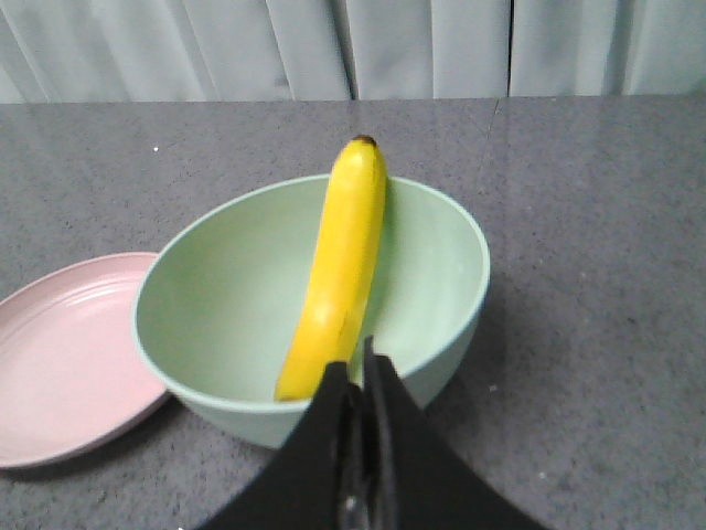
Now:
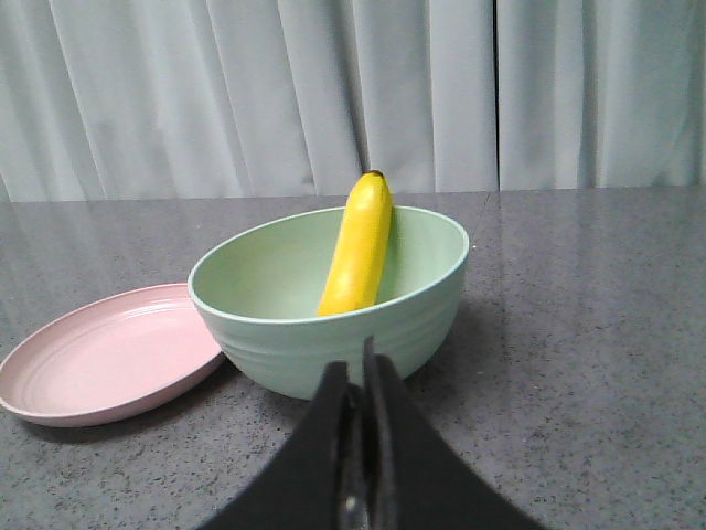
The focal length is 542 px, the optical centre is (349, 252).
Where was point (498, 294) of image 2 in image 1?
[510, 264]
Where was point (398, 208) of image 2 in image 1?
[395, 179]
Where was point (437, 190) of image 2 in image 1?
[435, 96]
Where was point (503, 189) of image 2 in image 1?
[514, 95]
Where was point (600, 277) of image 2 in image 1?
[632, 241]
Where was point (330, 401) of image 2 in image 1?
on the gripper
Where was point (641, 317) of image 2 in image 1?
[683, 307]
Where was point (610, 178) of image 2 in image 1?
[643, 82]
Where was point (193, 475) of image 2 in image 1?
out of view
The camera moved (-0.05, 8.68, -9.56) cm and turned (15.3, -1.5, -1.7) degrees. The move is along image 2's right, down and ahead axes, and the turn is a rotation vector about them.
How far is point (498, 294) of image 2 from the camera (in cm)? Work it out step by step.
In image 1: (510, 264)
Lens distortion: small
Corrected for the turn = (510, 264) rotated by (-15.3, 1.5, 1.7) degrees = (531, 419)
Shift in y = 419 − 294 = 125 px
Pixels from centre = 419 − 252 = 167 px
Depth = (focal length × move down − pixels from centre × move ahead) ÷ shift = (542 × 8.68 − 167 × (-9.56)) ÷ 125 = (4704.56 − (-1596.52)) ÷ 125 = 6301.08 ÷ 125 = 50.4 cm
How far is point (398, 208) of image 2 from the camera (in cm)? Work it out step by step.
In image 1: (395, 179)
Lens distortion: small
Corrected for the turn = (395, 179) rotated by (-15.3, 1.5, 1.7) degrees = (409, 326)
Shift in y = 326 − 208 = 118 px
Pixels from centre = 326 − 252 = 74 px
Depth = (focal length × move down − pixels from centre × move ahead) ÷ shift = (542 × 8.68 − 74 × (-9.56)) ÷ 118 = (4704.56 − (-707.44)) ÷ 118 = 5412 ÷ 118 = 45.9 cm
